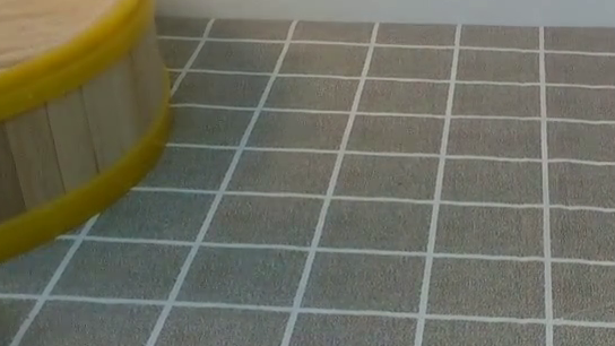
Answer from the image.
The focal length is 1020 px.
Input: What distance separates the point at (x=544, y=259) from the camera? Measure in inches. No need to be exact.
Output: around 16 inches
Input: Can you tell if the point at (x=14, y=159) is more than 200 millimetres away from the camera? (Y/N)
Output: Y
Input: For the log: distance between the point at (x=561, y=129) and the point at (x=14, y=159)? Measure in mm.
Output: around 244 millimetres
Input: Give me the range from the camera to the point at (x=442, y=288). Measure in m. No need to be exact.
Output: around 0.39 metres
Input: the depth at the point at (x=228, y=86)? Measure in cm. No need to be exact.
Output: around 55 centimetres
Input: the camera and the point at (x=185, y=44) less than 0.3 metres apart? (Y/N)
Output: N
